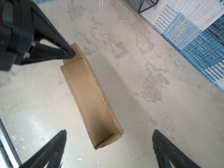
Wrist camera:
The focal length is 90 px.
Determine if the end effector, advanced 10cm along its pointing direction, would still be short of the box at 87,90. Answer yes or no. No
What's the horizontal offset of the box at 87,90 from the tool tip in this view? 0.038m left
